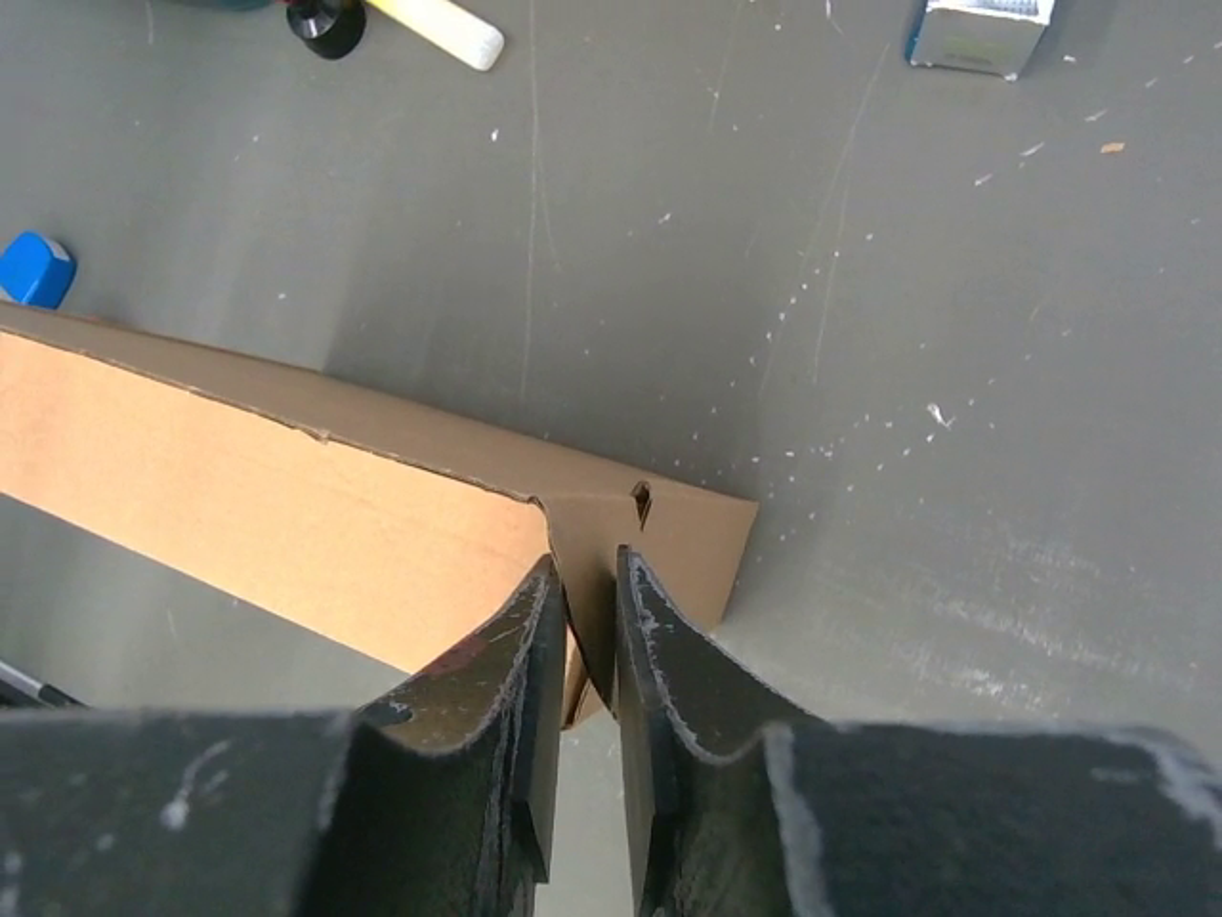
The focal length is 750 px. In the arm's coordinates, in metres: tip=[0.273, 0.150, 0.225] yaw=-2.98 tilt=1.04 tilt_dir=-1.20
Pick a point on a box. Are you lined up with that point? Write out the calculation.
Box: at (990, 37)
Where the gripper would land if lowered straight down: (617, 566)
Offset right in the image ≈ 0.112 m
Offset up in the image ≈ 0.218 m
Image right, in the arm's axes = (cos(yaw), sin(yaw)) = (cos(-2.98), sin(-2.98)) = (-0.987, -0.161)
Image up, in the arm's axes = (-sin(yaw), cos(yaw)) = (0.161, -0.987)
Move = offset right × image right + offset up × image up = 0.112 × (-0.987, -0.161) + 0.218 × (0.161, -0.987) = (-0.075, -0.233) m
Target = tip + move = (0.273, 0.150) + (-0.075, -0.233) = (0.198, -0.083) m
Length of the move = √((-0.075)² + (-0.233)²) = 0.245 m
Lined up (within 0.02 m)? 0.245 ≥ 0.02, so no
